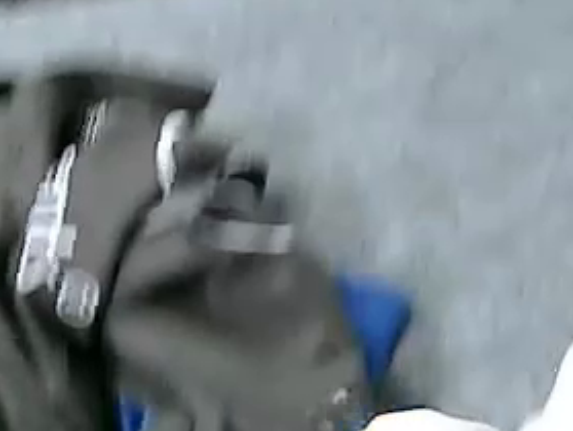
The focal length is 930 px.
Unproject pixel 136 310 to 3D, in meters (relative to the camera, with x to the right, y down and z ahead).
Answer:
(-0.053, 0.035, 0.342)

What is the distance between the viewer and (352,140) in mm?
406

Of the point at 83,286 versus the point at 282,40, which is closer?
the point at 83,286

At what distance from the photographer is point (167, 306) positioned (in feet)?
1.115

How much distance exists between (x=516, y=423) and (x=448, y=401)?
26 millimetres

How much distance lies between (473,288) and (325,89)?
0.452 ft

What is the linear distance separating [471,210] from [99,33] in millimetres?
268

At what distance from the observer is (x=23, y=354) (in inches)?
14.72

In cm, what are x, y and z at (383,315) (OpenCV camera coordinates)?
(3.5, 3.7, 34.1)

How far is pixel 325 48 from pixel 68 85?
0.117m

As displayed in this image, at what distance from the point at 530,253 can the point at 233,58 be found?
0.205 meters

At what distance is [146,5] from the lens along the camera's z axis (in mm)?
534

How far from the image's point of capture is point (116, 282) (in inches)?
13.80

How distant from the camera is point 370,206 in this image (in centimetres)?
38.0

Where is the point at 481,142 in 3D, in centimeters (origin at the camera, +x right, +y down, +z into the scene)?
(7.8, -3.0, 37.3)

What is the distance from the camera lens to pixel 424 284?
0.346m

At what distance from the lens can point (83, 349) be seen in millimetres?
365

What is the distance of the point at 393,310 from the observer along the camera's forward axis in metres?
0.340

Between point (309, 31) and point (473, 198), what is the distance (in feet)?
0.476
